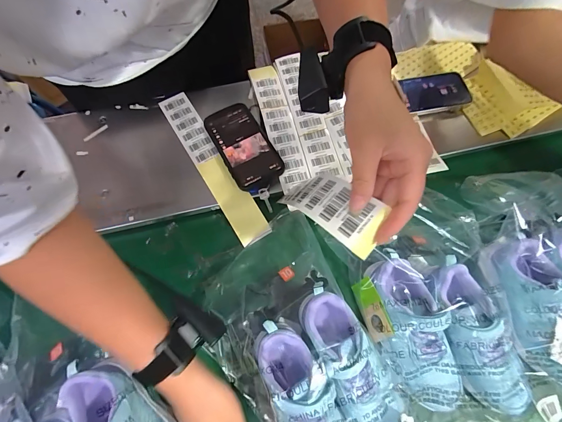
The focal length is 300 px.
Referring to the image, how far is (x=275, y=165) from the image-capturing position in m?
0.48

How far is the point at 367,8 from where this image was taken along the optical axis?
290 millimetres

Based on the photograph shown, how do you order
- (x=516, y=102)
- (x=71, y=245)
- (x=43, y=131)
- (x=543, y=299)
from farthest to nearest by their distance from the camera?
1. (x=516, y=102)
2. (x=543, y=299)
3. (x=71, y=245)
4. (x=43, y=131)

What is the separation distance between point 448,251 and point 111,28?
0.44 m

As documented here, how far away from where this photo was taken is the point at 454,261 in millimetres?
395

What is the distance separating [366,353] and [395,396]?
0.07 m

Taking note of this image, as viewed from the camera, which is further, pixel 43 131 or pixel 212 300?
pixel 212 300

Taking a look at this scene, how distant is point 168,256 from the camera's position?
47.3cm

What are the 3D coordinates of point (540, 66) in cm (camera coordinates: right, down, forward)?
(33.7, -18.8, 39.5)

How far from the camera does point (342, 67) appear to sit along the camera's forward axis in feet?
0.94

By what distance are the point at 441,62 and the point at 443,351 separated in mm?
505

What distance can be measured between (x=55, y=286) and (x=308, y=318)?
27.4 centimetres

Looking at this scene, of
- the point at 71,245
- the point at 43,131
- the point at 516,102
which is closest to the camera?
the point at 43,131

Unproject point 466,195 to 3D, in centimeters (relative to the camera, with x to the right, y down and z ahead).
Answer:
(26.1, -2.2, 42.9)

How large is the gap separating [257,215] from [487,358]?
0.35 metres

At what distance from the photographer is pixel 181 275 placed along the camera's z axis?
0.46 metres

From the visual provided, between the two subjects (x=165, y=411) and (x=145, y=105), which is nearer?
(x=165, y=411)

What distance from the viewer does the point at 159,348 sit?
30.1 centimetres

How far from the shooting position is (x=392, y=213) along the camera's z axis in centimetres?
26.3

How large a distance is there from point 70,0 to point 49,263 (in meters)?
0.22

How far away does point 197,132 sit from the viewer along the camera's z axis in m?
0.53

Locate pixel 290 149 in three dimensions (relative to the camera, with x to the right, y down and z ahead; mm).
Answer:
(16, -103, 510)
